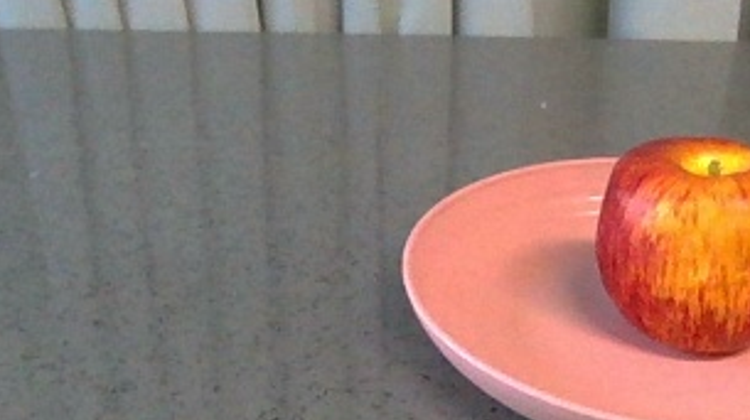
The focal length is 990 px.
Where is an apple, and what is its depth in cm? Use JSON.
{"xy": [706, 214], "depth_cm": 30.2}
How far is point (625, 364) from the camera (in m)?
0.333
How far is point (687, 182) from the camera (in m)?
0.309
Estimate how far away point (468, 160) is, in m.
0.509
